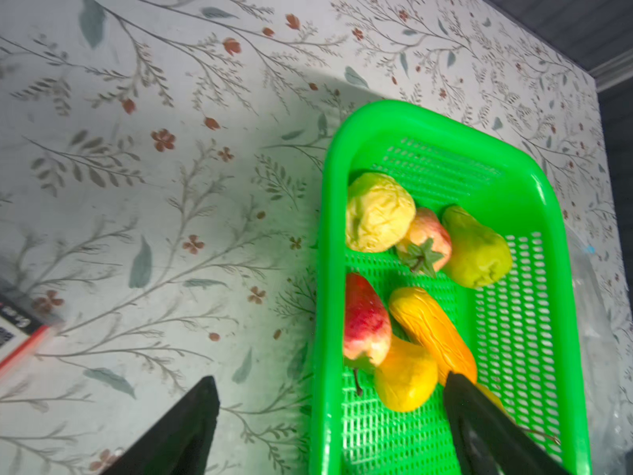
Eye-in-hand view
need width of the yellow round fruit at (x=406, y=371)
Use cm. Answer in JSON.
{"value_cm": 4.4}
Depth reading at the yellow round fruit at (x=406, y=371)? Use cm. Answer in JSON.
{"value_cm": 20.8}
